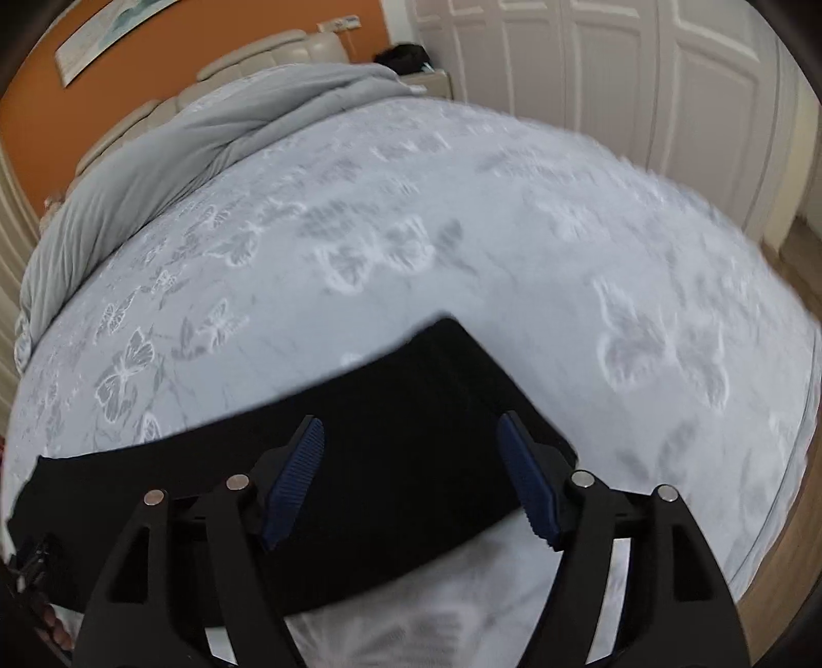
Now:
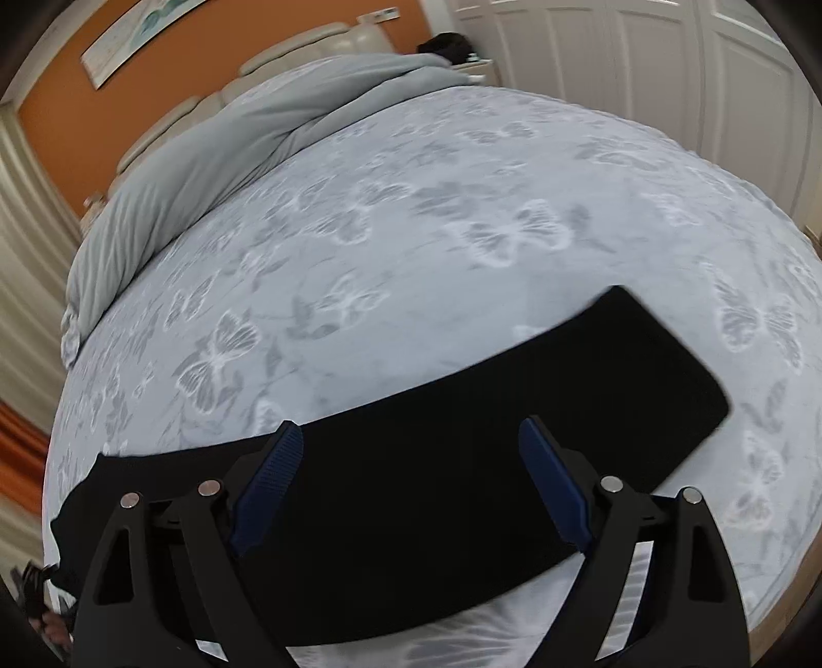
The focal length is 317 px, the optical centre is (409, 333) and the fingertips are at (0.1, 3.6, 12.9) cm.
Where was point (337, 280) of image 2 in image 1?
[217, 303]
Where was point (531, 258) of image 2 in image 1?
[383, 282]
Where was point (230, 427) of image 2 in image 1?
[125, 435]
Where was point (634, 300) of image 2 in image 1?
[465, 330]
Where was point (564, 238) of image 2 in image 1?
[426, 259]
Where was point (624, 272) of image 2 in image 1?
[484, 296]
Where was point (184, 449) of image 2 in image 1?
[94, 454]
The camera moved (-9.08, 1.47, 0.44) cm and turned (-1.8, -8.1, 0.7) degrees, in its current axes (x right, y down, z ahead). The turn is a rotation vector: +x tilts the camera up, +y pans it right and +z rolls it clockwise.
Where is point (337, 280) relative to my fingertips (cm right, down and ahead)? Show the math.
In image 1: (217, 303)
Lens distortion: too large to triangulate
Depth by eye ≈ 31.9 cm
Right of the camera ≈ -7.4 cm
Down from the camera ≈ -5.5 cm
Offset = (right, down, depth) - fingertips = (-7.4, -5.5, 31.9) - (0.1, 3.6, 12.9) = (-7.5, -9.1, 19.0) cm
Is that point where the fingertips would close? no
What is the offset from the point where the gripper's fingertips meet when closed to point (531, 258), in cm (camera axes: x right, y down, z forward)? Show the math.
In image 1: (383, 282)
Lens distortion: too large to triangulate
Depth by eye ≈ 25.4 cm
Right of the camera ≈ 10.6 cm
Down from the camera ≈ -6.5 cm
Offset = (right, down, depth) - fingertips = (10.6, -6.5, 25.4) - (0.1, 3.6, 12.9) = (10.5, -10.1, 12.5) cm
Is that point where the fingertips would close? no
